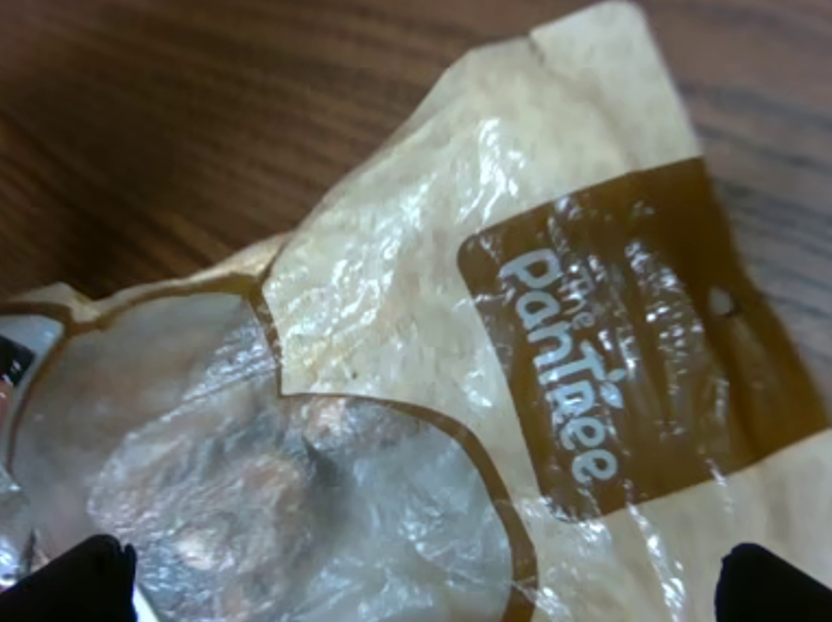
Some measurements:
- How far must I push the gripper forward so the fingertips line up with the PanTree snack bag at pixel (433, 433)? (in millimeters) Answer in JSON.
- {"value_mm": 68}
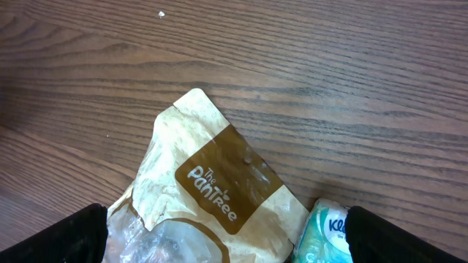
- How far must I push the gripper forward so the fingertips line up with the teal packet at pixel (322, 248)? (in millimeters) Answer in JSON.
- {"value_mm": 49}
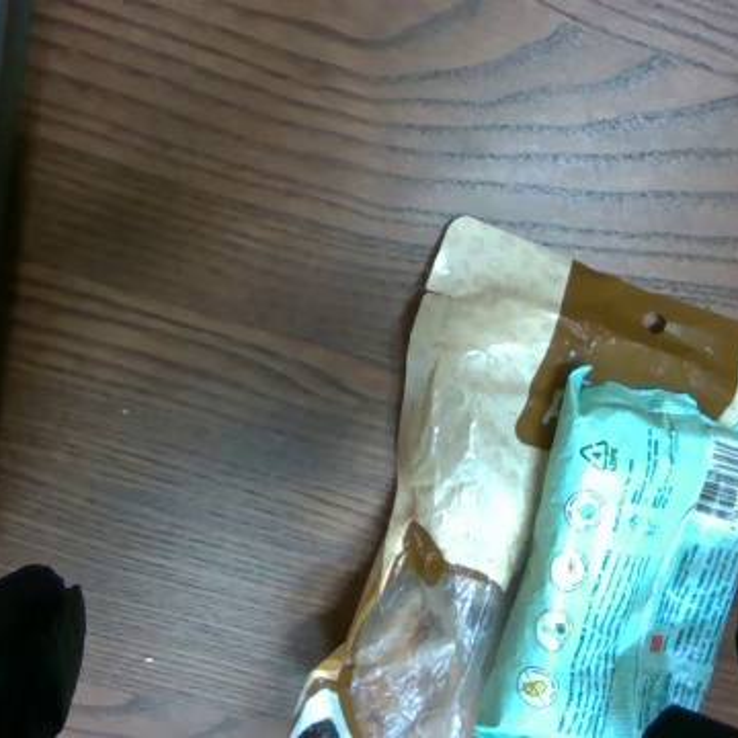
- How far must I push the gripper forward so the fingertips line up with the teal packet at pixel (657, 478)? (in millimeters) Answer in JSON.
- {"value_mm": 95}
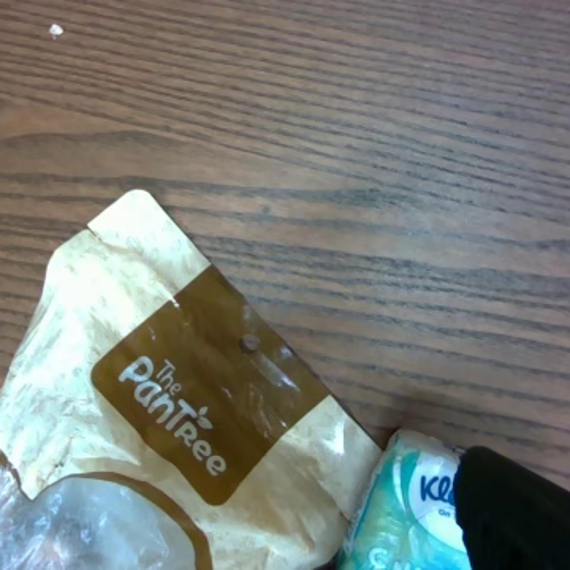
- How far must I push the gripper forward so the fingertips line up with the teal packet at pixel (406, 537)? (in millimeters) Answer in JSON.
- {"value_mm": 49}
